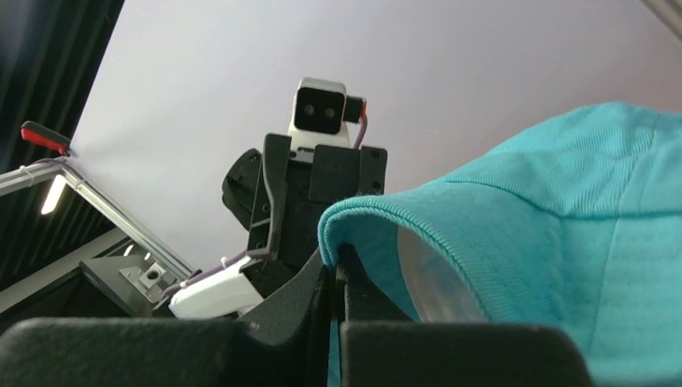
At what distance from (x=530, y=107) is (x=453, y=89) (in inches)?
5.15

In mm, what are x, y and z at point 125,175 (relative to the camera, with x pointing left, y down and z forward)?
(514, -42, 975)

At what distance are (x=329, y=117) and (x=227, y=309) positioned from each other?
307mm

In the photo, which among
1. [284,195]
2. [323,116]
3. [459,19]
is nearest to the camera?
[284,195]

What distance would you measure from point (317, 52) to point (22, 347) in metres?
0.75

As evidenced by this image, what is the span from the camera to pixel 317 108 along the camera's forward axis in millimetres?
348

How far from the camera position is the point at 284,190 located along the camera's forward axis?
292 millimetres

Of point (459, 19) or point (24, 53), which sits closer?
point (459, 19)

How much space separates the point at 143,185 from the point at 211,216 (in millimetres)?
187

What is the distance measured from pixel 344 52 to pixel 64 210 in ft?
13.23

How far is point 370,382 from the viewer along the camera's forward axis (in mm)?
31

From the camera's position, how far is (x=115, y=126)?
92.8 centimetres

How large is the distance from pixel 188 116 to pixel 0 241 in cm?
348.5

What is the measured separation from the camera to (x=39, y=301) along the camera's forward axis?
412.9cm

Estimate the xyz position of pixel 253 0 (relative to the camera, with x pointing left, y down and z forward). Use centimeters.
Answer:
(15.5, -34.5, 72.9)

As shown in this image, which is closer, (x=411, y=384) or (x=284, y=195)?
(x=411, y=384)

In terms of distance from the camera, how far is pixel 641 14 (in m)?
0.57

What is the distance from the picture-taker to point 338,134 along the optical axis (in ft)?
1.19

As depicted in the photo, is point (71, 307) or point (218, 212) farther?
point (71, 307)

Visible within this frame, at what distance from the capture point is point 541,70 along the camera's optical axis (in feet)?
2.08

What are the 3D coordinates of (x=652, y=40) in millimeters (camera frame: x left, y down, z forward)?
(-460, -225, 576)

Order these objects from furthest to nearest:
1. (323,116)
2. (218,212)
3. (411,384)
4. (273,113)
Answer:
(218,212) > (273,113) > (323,116) > (411,384)

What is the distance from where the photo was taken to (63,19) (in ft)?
7.23
